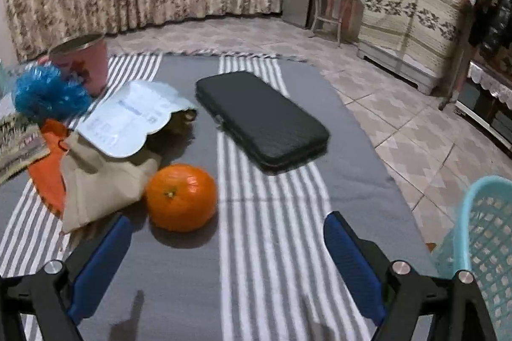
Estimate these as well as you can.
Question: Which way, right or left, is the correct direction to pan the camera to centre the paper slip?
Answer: left

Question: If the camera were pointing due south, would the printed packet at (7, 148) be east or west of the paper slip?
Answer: east

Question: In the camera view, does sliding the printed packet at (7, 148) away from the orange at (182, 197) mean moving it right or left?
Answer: left

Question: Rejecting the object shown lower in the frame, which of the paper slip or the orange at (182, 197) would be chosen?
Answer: the paper slip

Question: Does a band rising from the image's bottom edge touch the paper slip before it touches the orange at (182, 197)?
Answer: no

